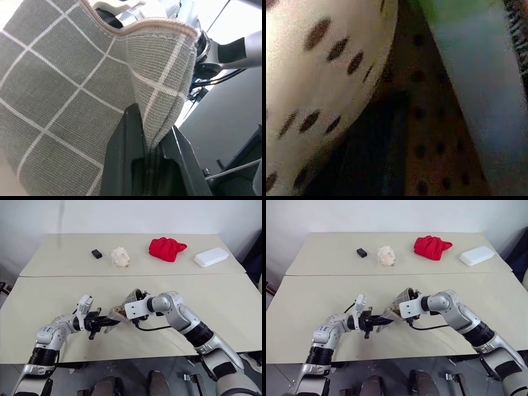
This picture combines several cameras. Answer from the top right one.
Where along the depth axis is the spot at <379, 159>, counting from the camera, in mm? Its depth is about 72 millimetres.
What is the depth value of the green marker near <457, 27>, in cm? About 7.8 centimetres.
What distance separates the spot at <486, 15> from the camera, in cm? That's 7.6 centimetres.
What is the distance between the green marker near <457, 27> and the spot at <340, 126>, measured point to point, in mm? Just about 30 millimetres.
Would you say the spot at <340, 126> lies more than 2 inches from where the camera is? yes
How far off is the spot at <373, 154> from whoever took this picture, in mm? That's 73 millimetres.
